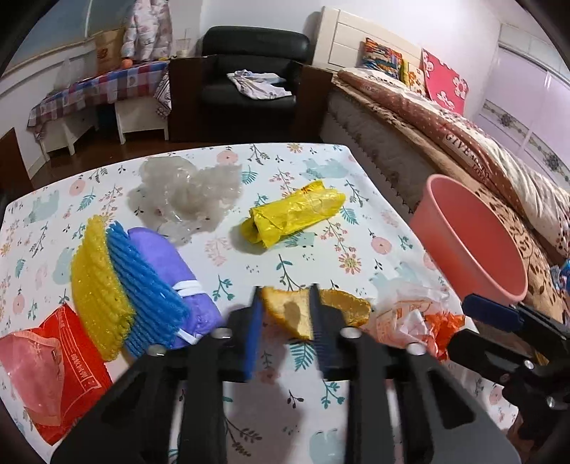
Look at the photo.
The orange peel near column 289, row 313 is at a depth of 0.114 metres.
In this image, the depth of the bed near column 462, row 142 is roughly 0.423 metres.
The yellow bag near column 292, row 214 appears at a camera distance of 0.164 metres.
The floral tablecloth near column 356, row 228 and the point at column 378, row 331 differ in depth, and the closer of them is the point at column 378, row 331.
Seen from the camera, the point at column 267, row 335 lies at a depth of 0.124 metres.
The distance separating the yellow bag near column 292, row 214 and the floral tablecloth near column 356, row 228 is roughly 0.072 metres.
Straight-line distance, the bed near column 462, row 142 to the orange peel near column 289, row 313: 0.657 metres.
Comparing the point at column 217, row 346 with the point at column 236, row 59, the object at greater depth is the point at column 236, row 59.
